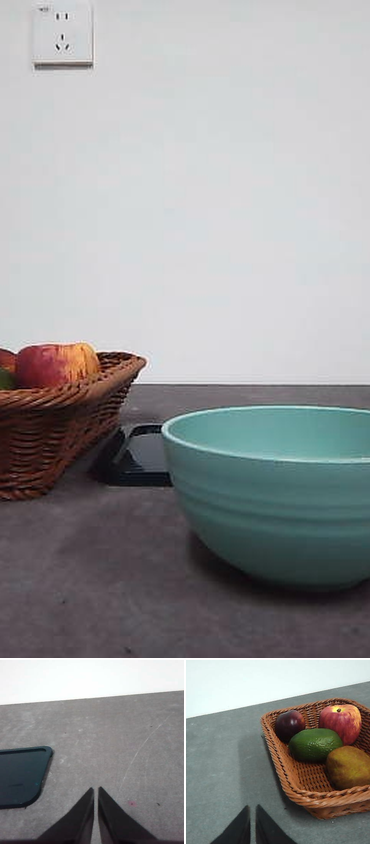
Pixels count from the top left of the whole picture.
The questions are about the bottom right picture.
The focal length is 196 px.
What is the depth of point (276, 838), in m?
0.08
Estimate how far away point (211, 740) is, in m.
0.52
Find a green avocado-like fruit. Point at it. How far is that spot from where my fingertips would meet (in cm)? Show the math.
Where the fingertips would meet: pixel (254, 811), depth ≈ 12.3 cm
Green avocado-like fruit: pixel (315, 744), depth ≈ 30.7 cm
Ahead = object depth - fingertip depth = 30.7 - 12.3 = 18.4 cm
Right of the fingertips ≈ 9.6 cm
Down from the fingertips ≈ -6.1 cm
Total distance = sqrt(ahead^2 + right^2 + down^2) = sqrt(18.4^2 + 9.6^2 + (-6.1)^2) = 21.6 cm
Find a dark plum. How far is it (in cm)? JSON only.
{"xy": [289, 724], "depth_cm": 38.0}
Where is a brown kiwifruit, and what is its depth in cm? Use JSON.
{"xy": [352, 767], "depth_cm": 24.6}
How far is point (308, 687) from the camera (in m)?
0.70
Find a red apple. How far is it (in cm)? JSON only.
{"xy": [340, 720], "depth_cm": 32.7}
